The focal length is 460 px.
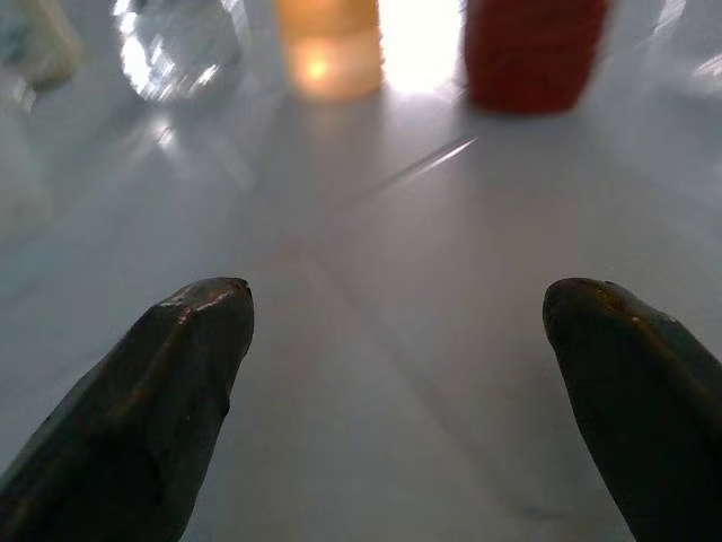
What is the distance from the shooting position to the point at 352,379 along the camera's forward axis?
0.358 ft

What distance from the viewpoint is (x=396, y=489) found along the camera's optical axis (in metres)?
0.091

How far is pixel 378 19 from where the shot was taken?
0.672 feet

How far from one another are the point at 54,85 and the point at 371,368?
0.855 feet

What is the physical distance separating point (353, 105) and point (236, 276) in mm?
115

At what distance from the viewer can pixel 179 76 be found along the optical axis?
0.770ft

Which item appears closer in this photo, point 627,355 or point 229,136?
point 627,355

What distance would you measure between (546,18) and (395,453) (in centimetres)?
15.9

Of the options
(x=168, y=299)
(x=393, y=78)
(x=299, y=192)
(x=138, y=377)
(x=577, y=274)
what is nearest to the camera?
(x=138, y=377)

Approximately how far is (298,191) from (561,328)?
0.108m

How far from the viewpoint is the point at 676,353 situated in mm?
65

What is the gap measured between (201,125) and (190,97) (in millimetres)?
31

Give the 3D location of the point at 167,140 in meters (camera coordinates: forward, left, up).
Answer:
(0.206, 0.088, 0.056)

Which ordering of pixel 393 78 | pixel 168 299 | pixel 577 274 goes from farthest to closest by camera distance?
pixel 393 78 > pixel 577 274 > pixel 168 299

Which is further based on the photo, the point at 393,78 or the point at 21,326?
the point at 393,78

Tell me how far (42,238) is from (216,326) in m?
0.124

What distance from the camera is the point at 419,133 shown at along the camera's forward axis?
0.193 m

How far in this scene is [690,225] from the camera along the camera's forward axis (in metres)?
0.138

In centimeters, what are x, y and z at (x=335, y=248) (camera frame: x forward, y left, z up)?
(14.5, 0.8, 0.5)

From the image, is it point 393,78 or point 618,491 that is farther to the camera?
point 393,78

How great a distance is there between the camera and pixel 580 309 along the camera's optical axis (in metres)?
0.085

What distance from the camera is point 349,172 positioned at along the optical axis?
0.176 metres

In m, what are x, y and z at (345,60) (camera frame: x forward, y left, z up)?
(0.208, 0.007, 0.093)
